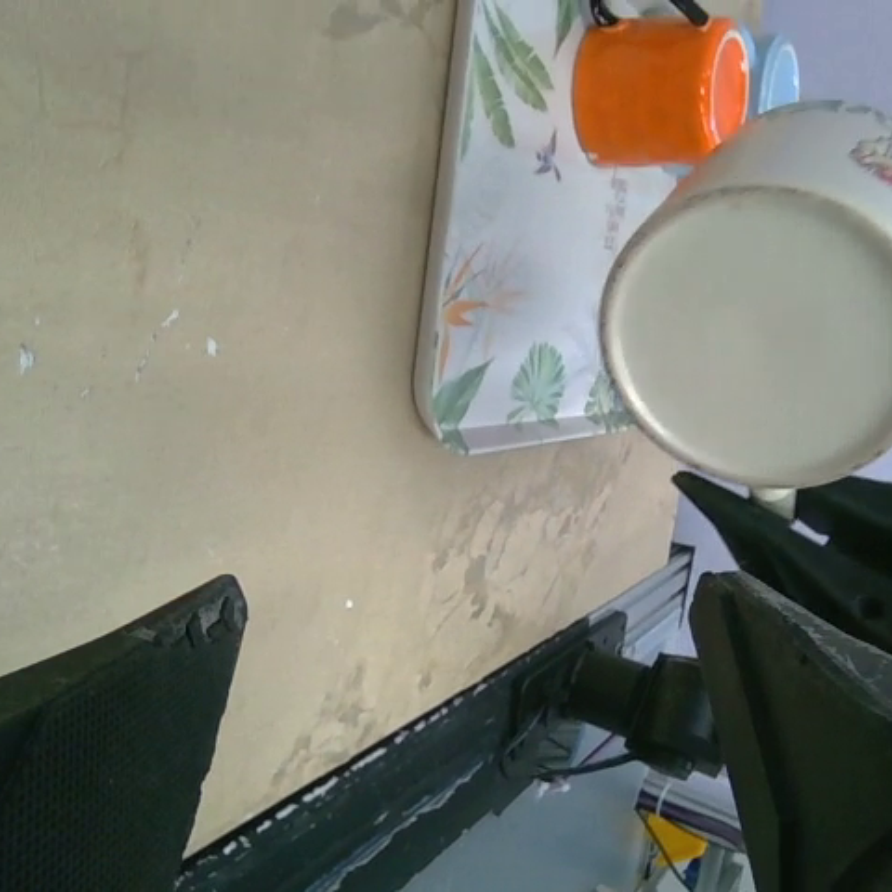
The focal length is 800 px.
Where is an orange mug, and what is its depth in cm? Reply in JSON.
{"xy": [660, 65], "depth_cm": 46.2}
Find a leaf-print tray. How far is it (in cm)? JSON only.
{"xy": [539, 214], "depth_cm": 48.8}
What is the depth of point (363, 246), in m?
0.37
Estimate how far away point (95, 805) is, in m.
0.10
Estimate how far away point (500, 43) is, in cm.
42.2
